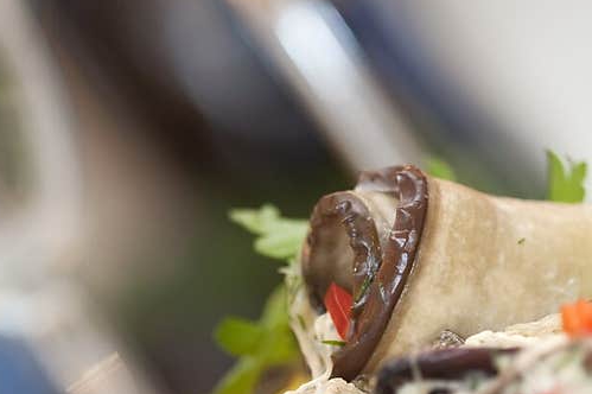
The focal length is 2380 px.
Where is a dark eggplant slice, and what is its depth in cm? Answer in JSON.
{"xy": [365, 255], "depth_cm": 33.0}
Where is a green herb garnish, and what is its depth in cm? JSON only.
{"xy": [240, 377], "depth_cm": 40.3}
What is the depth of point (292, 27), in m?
0.545
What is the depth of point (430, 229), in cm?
32.7
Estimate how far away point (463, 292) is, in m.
0.331
